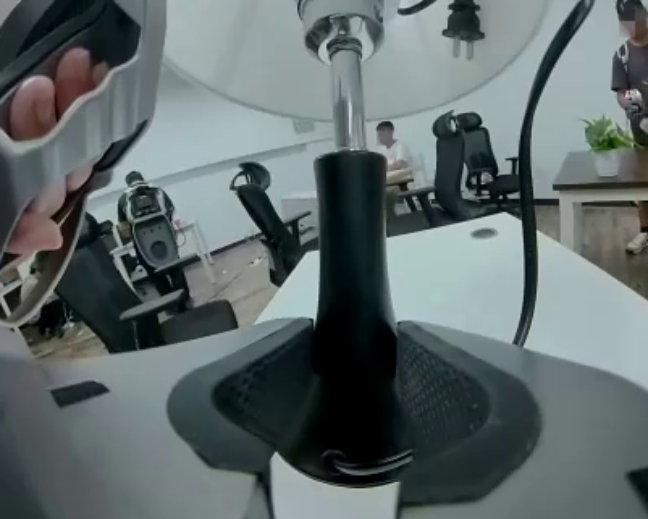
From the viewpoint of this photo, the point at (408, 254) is 0.57 meters away.
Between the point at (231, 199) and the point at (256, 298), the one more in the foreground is the point at (256, 298).
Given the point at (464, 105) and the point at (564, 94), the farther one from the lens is the point at (464, 105).
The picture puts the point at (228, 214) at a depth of 4.33 meters.
